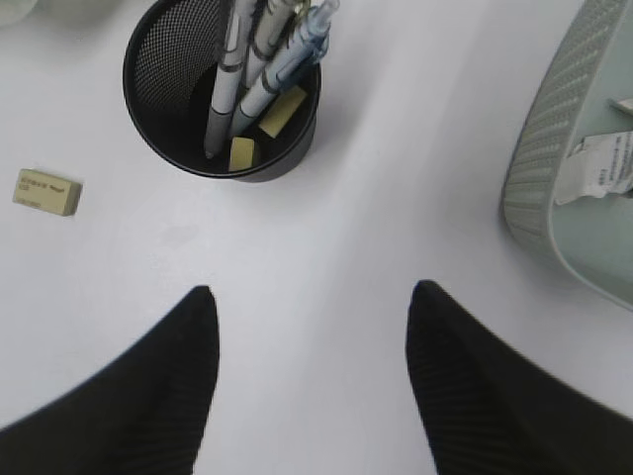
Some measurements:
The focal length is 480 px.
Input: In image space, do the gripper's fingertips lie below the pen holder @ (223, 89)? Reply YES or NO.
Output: YES
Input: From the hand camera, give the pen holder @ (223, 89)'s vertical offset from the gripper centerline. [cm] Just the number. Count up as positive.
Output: 3.3
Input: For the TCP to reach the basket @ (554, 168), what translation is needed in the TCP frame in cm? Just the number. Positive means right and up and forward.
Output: (10.9, 0.4, 10.4)
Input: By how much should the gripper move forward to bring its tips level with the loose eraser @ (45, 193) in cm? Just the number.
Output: 17.9
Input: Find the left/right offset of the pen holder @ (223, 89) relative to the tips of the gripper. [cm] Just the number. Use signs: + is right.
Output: -4.1
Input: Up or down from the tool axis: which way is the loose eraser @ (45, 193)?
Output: down
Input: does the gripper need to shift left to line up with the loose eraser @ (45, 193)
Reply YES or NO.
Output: YES
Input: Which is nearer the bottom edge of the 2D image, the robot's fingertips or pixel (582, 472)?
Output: pixel (582, 472)
